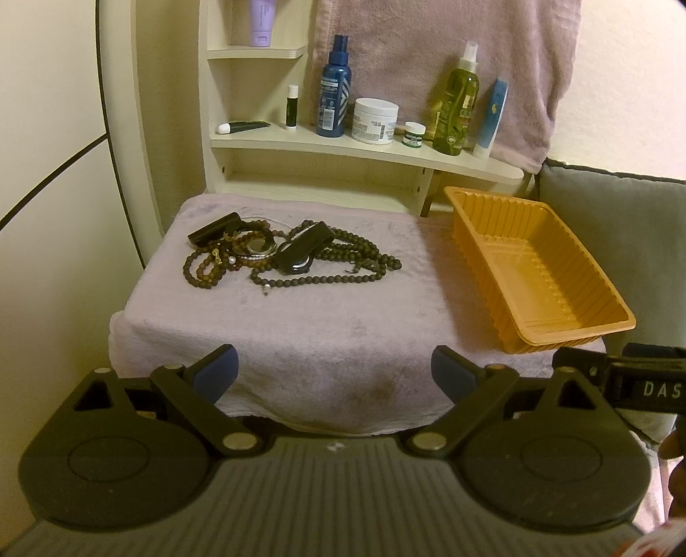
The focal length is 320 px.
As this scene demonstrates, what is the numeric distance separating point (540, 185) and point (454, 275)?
0.943 feet

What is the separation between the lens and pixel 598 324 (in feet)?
1.07

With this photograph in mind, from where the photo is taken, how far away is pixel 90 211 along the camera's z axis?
0.40 metres

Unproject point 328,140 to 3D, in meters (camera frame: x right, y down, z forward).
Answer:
(-0.020, -0.193, 0.425)

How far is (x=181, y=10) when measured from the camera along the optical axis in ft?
1.06

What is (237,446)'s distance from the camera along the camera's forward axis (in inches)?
2.27

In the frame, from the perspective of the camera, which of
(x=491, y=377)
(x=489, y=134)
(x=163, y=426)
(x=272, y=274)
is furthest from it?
(x=489, y=134)

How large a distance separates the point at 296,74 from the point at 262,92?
62mm

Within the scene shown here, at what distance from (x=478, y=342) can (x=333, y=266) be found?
0.19 m

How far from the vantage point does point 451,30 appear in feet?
1.13

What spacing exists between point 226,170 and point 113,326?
12.38 inches

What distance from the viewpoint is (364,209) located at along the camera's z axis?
473 mm

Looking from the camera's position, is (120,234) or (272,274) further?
(120,234)

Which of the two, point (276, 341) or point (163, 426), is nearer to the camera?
point (163, 426)

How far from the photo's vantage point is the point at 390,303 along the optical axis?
34.7 centimetres

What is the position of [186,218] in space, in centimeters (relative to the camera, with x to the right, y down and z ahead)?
(-21.5, -8.2, 40.4)

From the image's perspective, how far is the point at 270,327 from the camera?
30.3 cm

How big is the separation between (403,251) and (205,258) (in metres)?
0.24

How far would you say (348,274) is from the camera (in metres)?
0.37

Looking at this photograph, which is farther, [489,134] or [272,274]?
[489,134]

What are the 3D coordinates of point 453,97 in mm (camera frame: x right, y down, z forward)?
(159, -255, 389)

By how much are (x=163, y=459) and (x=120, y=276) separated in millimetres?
625

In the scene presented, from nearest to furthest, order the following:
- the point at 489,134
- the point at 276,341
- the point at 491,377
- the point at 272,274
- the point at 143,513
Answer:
the point at 143,513 → the point at 491,377 → the point at 276,341 → the point at 272,274 → the point at 489,134
